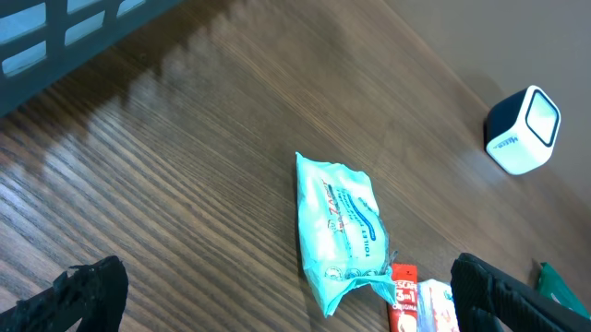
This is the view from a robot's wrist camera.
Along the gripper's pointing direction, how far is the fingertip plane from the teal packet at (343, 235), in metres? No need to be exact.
0.10
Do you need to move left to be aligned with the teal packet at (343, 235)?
No
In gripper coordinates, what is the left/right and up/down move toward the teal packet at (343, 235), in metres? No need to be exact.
right 0.03, down 0.06
